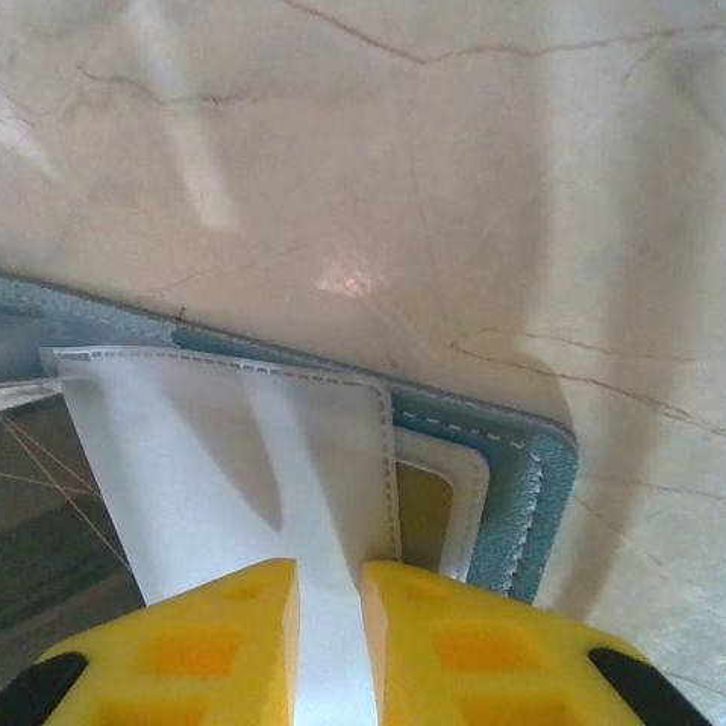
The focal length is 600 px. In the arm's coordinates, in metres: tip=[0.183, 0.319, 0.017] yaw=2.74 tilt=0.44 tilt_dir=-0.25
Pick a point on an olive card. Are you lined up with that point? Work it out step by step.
Olive card: pixel (423, 516)
Where the gripper would land: (339, 578)
Gap right in the image ~ 0.012 m
Gap up in the image ~ 0.017 m
Image right, in the arm's axes = (cos(yaw), sin(yaw)) = (cos(2.74), sin(2.74)) = (-0.920, 0.391)
Image up, in the arm's axes = (-sin(yaw), cos(yaw)) = (-0.391, -0.920)
Move = gap right * image right + gap up * image up = 0.012 * (-0.920, 0.391) + 0.017 * (-0.391, -0.920) = (-0.018, -0.011) m
Goal = tip + move = (0.183, 0.319) + (-0.018, -0.011) = (0.165, 0.308) m
Distance to move = sqrt((-0.018)**2 + (-0.011)**2) = 0.021 m
Lined up (within 0.02 m)? 0.021 >= 0.02, so no
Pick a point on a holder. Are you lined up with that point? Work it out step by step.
Holder: pixel (522, 500)
Where the gripper would land: (339, 578)
Gap right in the image ~ 0.024 m
Gap up in the image ~ 0.023 m
Image right, in the arm's axes = (cos(yaw), sin(yaw)) = (cos(2.74), sin(2.74)) = (-0.920, 0.391)
Image up, in the arm's axes = (-sin(yaw), cos(yaw)) = (-0.391, -0.920)
Move = gap right * image right + gap up * image up = 0.024 * (-0.920, 0.391) + 0.023 * (-0.391, -0.920) = (-0.031, -0.012) m
Goal = tip + move = (0.183, 0.319) + (-0.031, -0.012) = (0.152, 0.307) m
Distance to move = sqrt((-0.031)**2 + (-0.012)**2) = 0.033 m
Lined up (within 0.02 m)? 0.033 >= 0.02, so no
